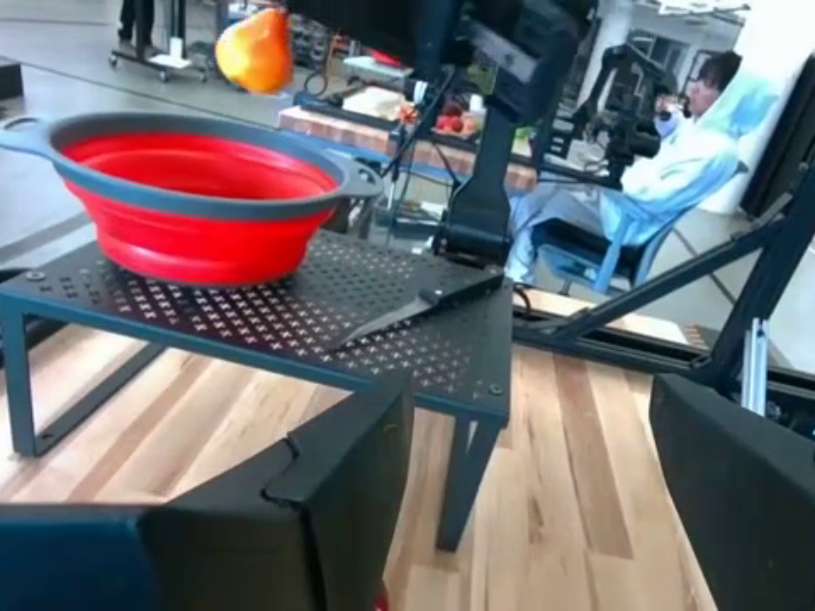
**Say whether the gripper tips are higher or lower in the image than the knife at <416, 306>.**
Lower.

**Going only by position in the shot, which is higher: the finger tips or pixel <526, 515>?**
The finger tips.

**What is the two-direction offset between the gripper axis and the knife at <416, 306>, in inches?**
Left by 2.5 inches, then down by 3.4 inches.

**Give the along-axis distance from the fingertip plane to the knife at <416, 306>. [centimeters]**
30.1 centimeters.

